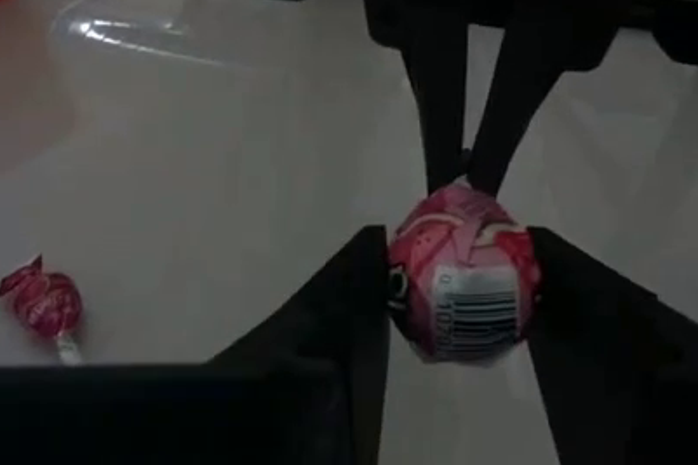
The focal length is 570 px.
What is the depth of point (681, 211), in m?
0.306
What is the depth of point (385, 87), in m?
0.362
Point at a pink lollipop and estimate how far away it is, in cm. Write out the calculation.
Location: (462, 265)
Edges: (404, 223), (521, 340)
Size in the image = √((521 - 404)² + (340 - 223)²) = 165 px
True size ≈ 2.6 cm
Distance = focal length · true size / size in the image = 570 · 2.6 / 165 = 9.0 cm
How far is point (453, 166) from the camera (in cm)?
13.5
